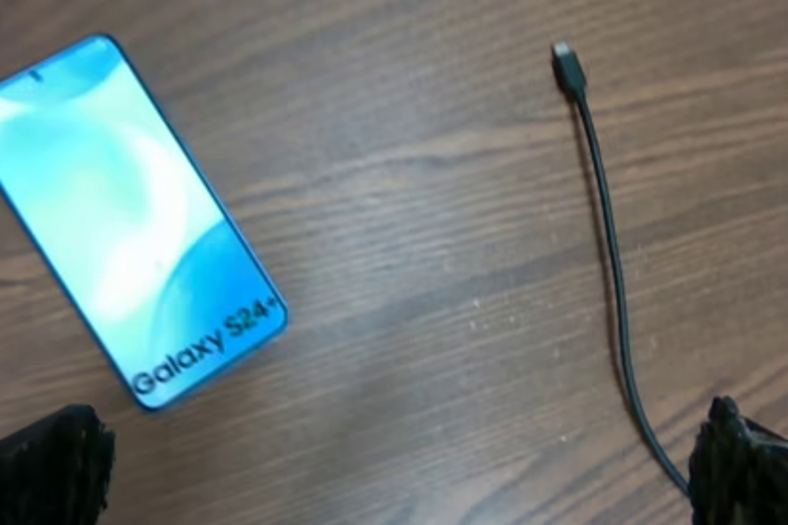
Prompt: Give your best guess for how wide the phone seen at [153, 261] is. In m, please.
Response: ~0.073 m.

Prompt: What distance is the phone seen at [153, 261] from the camera at in m?
Response: ~0.270 m.

Prompt: How long is the phone seen at [153, 261], measured along its longest visible side in m?
Response: ~0.157 m.

